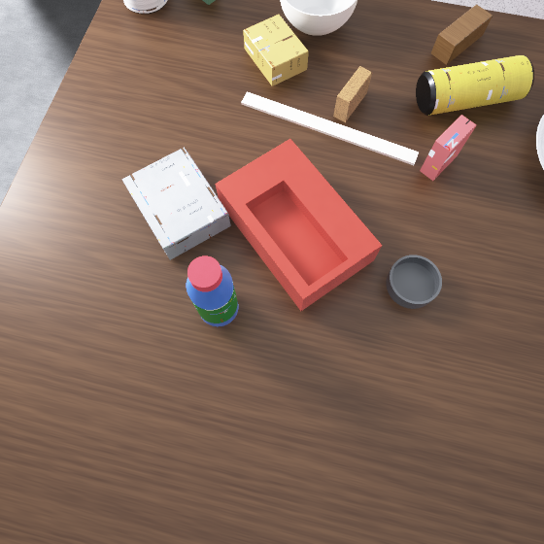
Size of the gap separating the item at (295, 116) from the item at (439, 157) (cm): 1.0 centimeters
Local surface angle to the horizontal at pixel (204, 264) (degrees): 0 degrees
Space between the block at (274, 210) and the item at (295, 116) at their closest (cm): 5.5 centimeters
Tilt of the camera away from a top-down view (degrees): 20 degrees
